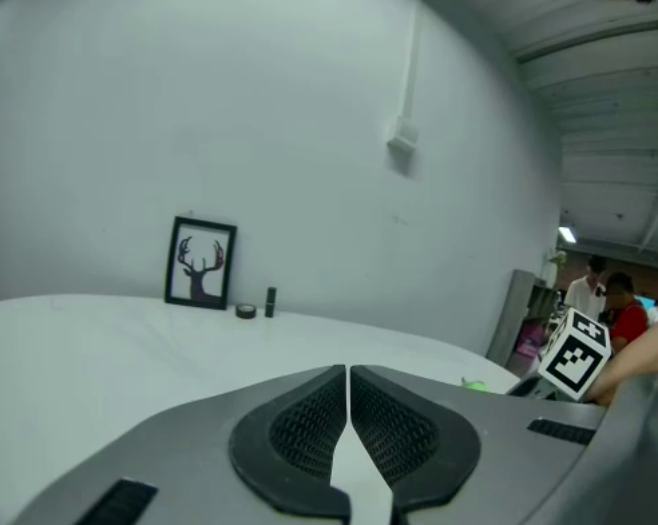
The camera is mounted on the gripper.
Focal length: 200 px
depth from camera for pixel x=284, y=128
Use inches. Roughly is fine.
19
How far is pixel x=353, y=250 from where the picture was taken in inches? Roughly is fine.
23
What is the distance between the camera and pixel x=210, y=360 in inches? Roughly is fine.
11
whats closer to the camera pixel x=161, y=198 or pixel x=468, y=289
pixel x=161, y=198
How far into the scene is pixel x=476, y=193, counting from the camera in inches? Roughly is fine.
28
